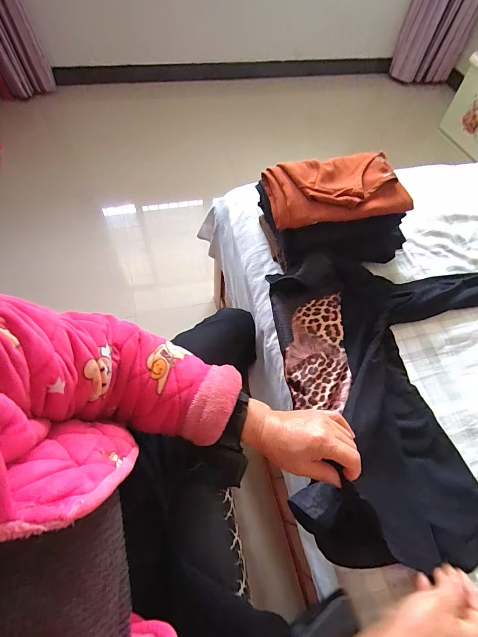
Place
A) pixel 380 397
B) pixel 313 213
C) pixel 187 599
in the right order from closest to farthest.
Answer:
pixel 187 599 < pixel 380 397 < pixel 313 213

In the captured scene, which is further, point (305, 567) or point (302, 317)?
point (305, 567)

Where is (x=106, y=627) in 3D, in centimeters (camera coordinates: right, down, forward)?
(-8.5, 19.8, 19.6)

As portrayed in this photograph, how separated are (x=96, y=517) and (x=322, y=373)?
1.338 feet

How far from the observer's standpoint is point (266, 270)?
2.190 feet

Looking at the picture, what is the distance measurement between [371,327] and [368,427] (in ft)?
0.633

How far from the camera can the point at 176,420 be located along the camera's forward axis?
0.348 meters

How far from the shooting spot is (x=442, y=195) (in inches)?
32.08

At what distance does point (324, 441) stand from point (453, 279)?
545mm

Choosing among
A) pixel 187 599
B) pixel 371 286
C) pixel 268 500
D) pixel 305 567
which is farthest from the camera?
pixel 268 500

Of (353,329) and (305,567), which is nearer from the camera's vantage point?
(353,329)

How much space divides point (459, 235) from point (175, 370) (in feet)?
2.572

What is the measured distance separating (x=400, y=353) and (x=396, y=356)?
1.4 cm

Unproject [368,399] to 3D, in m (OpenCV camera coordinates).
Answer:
(0.198, 0.124, 0.469)

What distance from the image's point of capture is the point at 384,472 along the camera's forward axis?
0.461m

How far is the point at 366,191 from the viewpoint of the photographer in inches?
23.31

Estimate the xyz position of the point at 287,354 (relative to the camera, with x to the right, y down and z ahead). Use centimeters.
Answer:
(8.7, 6.5, 55.1)

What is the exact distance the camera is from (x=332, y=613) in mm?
312

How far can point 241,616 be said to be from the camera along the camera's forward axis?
1.363 ft

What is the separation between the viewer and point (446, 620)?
30.7 cm

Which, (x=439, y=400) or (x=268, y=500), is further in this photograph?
(x=268, y=500)

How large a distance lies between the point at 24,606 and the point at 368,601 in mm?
445

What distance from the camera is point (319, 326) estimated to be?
1.898ft
